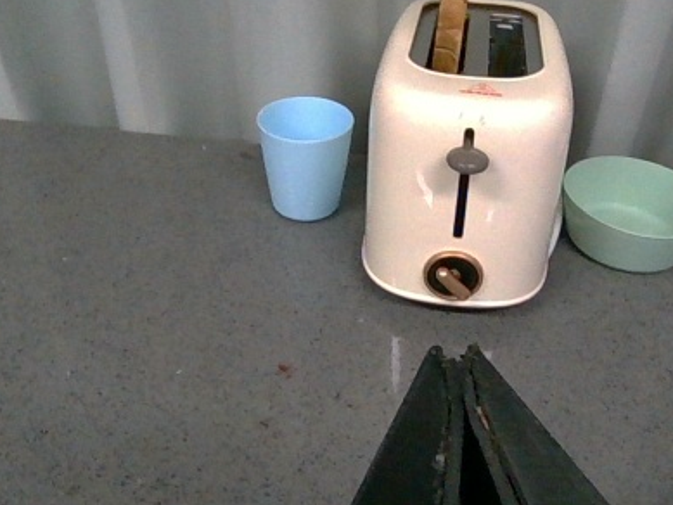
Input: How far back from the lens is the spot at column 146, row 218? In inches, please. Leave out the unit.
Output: 23.3
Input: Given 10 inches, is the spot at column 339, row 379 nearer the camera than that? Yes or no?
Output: No
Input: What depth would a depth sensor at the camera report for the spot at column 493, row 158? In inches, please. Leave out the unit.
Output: 15.8
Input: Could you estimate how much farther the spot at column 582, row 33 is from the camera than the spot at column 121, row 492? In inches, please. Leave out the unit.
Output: 8.1
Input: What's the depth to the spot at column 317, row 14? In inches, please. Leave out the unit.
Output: 23.7
